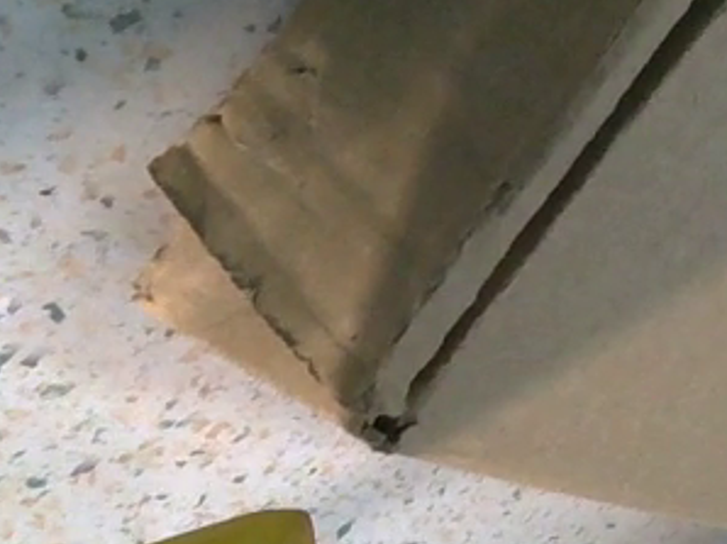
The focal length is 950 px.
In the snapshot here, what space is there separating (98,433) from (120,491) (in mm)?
16

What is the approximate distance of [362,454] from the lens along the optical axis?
20.9cm

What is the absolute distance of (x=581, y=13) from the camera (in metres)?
0.100

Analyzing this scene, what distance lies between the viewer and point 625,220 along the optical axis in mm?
110

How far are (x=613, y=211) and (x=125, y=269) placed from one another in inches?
2.97

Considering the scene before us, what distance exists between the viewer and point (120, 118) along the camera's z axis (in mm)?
132

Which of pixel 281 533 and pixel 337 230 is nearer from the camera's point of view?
pixel 281 533

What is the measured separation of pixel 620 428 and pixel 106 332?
79mm

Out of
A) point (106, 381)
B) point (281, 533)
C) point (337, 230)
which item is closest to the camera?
point (281, 533)

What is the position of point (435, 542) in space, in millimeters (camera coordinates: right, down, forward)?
(19, 70, 249)

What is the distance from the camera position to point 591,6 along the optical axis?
100 millimetres

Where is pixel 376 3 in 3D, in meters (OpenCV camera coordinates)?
(0.002, -0.035, 0.123)

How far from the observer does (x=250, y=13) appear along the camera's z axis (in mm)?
132

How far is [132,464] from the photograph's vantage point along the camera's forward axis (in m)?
0.173

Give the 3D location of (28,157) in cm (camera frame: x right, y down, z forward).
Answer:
(-4.3, -1.5, 12.9)

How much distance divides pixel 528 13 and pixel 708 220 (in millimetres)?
38

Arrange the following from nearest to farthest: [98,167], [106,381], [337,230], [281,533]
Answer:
1. [281,533]
2. [337,230]
3. [98,167]
4. [106,381]

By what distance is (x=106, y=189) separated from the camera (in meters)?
0.138

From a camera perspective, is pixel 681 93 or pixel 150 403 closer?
pixel 681 93

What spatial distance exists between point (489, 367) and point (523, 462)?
24 mm

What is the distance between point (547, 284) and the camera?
109 millimetres

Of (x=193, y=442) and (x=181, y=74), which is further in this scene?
(x=193, y=442)

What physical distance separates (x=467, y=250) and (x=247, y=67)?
0.052 metres
